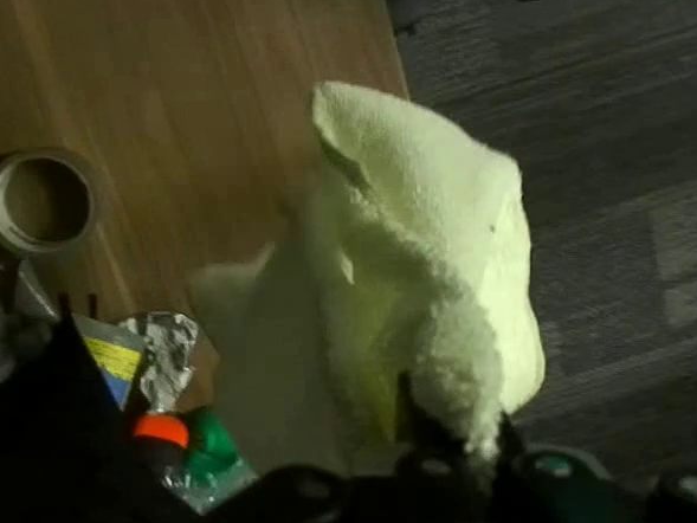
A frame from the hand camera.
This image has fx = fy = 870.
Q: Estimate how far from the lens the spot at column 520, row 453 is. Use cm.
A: 14 centimetres.
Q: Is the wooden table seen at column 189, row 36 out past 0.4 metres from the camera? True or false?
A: True.
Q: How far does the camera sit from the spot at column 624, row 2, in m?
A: 1.55 metres.
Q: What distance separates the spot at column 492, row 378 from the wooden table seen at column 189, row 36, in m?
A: 0.62 metres.
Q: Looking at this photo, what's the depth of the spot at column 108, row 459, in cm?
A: 66 centimetres.
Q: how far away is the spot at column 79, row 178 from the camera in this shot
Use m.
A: 0.68 metres.
